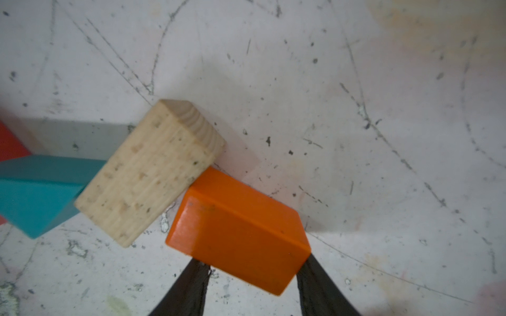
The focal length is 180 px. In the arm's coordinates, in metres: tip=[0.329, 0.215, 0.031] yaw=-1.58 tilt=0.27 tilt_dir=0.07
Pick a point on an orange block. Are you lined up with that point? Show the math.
Orange block: pixel (238, 227)
Spot straight below the gripper: (251, 256)
Offset right in the picture ~ -0.005 m
Offset up in the picture ~ 0.025 m
Picture right, in the arm's axes = (cos(yaw), sin(yaw)) = (cos(-1.58), sin(-1.58)) = (-0.009, -1.000)
Picture up, in the arm's axes = (-sin(yaw), cos(yaw)) = (1.000, -0.009)
Move = offset right * picture right + offset up * picture up = -0.005 * (-0.009, -1.000) + 0.025 * (1.000, -0.009) = (0.025, 0.005) m
New position = tip + move = (0.329, 0.215) + (0.025, 0.005) = (0.354, 0.220) m
Distance to move = sqrt(0.025**2 + 0.005**2) = 0.025 m
Lined up (within 0.02 m)? 0.025 >= 0.02, so no
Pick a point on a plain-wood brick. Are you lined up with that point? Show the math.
Plain-wood brick: pixel (147, 174)
Spot straight below the gripper: (251, 256)
Offset right in the picture ~ -0.041 m
Offset up in the picture ~ 0.047 m
Picture right, in the arm's axes = (cos(yaw), sin(yaw)) = (cos(-1.58), sin(-1.58)) = (-0.009, -1.000)
Picture up, in the arm's axes = (-sin(yaw), cos(yaw)) = (1.000, -0.009)
Move = offset right * picture right + offset up * picture up = -0.041 * (-0.009, -1.000) + 0.047 * (1.000, -0.009) = (0.047, 0.041) m
New position = tip + move = (0.329, 0.215) + (0.047, 0.041) = (0.376, 0.256) m
Distance to move = sqrt(0.047**2 + 0.041**2) = 0.062 m
Lined up (within 0.02 m)? 0.062 >= 0.02, so no
